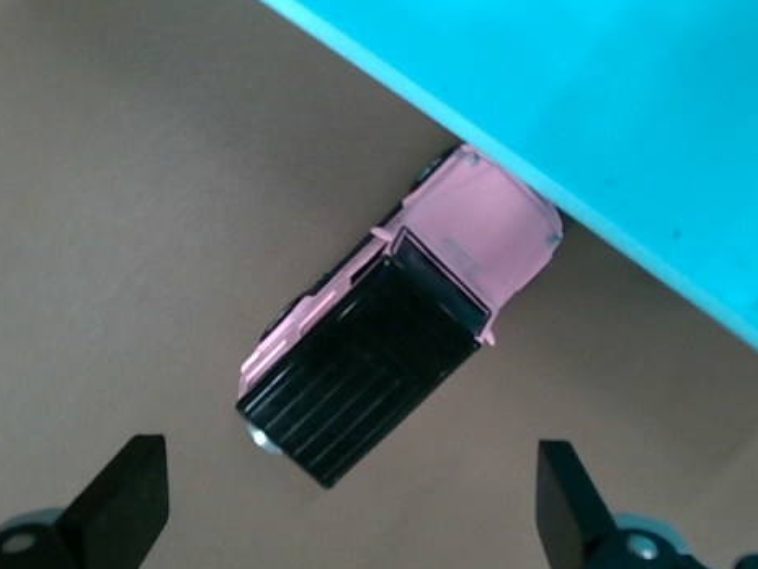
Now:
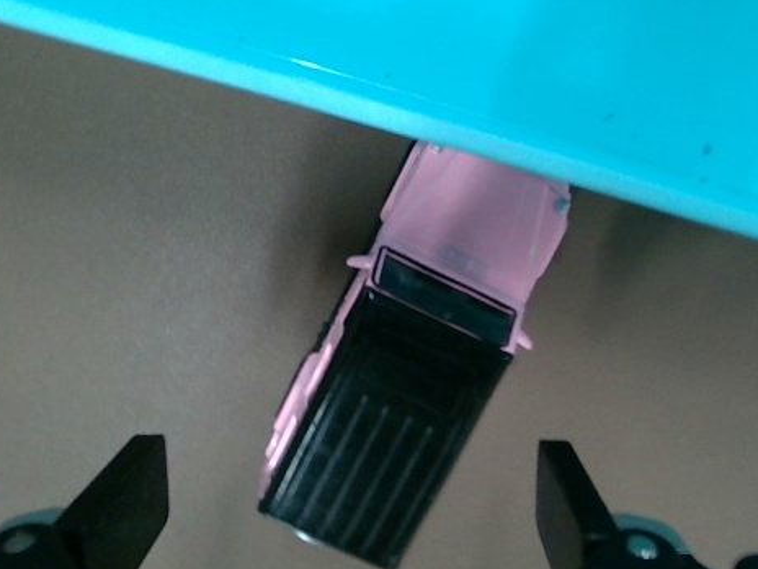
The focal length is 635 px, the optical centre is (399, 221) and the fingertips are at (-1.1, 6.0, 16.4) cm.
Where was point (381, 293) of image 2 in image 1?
[395, 263]
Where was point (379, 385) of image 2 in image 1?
[369, 335]
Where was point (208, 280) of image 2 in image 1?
[236, 207]
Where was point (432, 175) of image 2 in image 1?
[461, 181]
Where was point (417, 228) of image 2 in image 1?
[434, 220]
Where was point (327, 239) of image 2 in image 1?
[349, 205]
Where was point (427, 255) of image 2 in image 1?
[435, 245]
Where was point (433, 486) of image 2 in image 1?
[385, 428]
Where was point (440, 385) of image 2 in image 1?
[417, 350]
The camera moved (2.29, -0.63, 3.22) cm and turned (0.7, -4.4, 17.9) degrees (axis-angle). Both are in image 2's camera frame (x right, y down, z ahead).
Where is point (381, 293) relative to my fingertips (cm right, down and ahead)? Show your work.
Match in image 1: (395, 263)
Lens distortion: small
Without the rotation = (395, 263) rotated by (-0.7, 4.4, -17.9) degrees = (457, 262)
Disparity in x = 457 - 381 = 76 px
Pixels from centre = 457 - 399 = 58 px
Depth = (focal length × move right - pixels from centre × move ahead) / disparity = (635 × 2.29 - 58 × 3.22) / 76 = (1454.15 - 186.76) / 76 = 1267.39 / 76 = 16.7 cm
Right of the camera = (x - centre x) × depth / focal length = (381 - 399) × 16.7 / 635 = -0.5 cm
Down from the camera = (y - centre y) × depth / focal length = (293 - 221) × 16.7 / 635 = 1.9 cm
Offset = (right, down, depth) - fingertips = (-0.5, 1.9, 16.7) - (-1.1, 6.0, 16.4) = (0.6, -4.1, 0.3) cm
Would closing now pinch that exact spot? no
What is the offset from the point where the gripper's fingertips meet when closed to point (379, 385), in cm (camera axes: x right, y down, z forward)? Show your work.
Match in image 1: (369, 335)
Lens distortion: small
Without the rotation = (369, 335) rotated by (-0.7, 4.4, -17.9) degrees = (455, 339)
Disparity in x = 455 - 379 = 76 px
Pixels from centre = 455 - 399 = 56 px
Depth = (focal length × move right - pixels from centre × move ahead) / disparity = (635 × 2.29 - 56 × 3.22) / 76 = (1454.15 - 180.32) / 76 = 1273.83 / 76 = 16.8 cm
Right of the camera = (x - centre x) × depth / focal length = (379 - 399) × 16.8 / 635 = -0.5 cm
Down from the camera = (y - centre y) × depth / focal length = (385 - 221) × 16.8 / 635 = 4.3 cm
Offset = (right, down, depth) - fingertips = (-0.5, 4.3, 16.8) - (-1.1, 6.0, 16.4) = (0.6, -1.7, 0.4) cm
Would closing now pinch that exact spot? maybe
